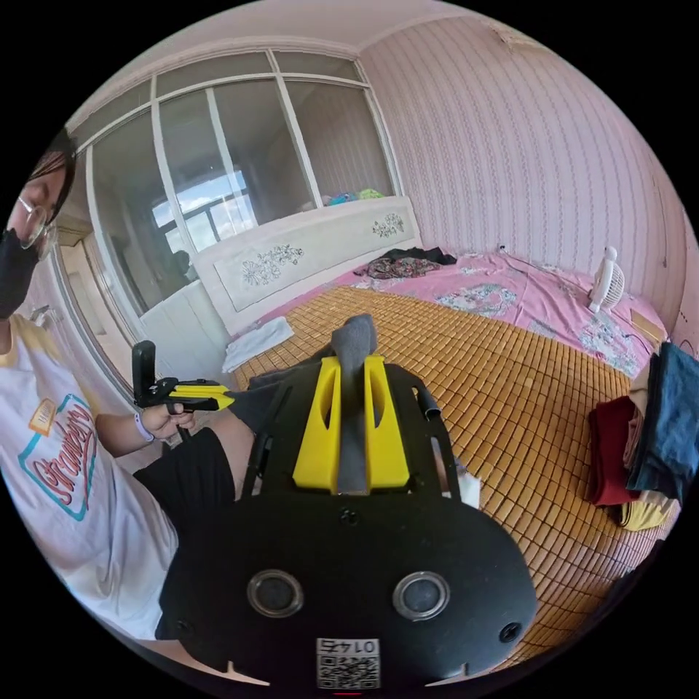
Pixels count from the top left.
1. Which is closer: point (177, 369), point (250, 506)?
Looks like point (250, 506).
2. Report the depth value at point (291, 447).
Its depth is about 67 mm.
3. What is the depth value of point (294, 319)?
Around 1186 mm.
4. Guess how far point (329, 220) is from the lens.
Close to 1421 mm.
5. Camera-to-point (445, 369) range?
597 mm or so.
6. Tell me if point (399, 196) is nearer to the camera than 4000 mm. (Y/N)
Y
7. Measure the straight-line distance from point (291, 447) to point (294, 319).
Best guess: 1191 mm.
